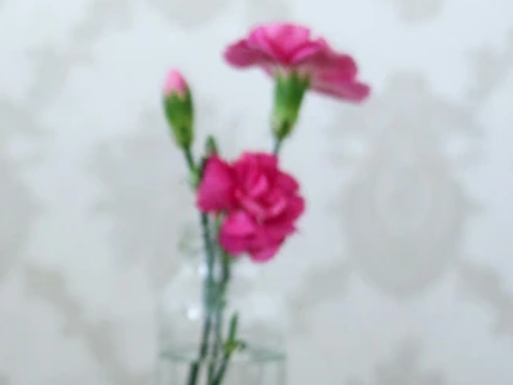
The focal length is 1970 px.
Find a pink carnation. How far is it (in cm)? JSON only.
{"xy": [298, 59], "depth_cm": 86.7}
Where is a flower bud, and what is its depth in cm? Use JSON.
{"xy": [177, 108], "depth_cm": 89.9}
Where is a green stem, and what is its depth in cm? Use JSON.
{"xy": [194, 364], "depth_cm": 90.6}
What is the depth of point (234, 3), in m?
1.139
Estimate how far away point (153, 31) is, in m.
1.132
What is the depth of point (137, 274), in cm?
113.4
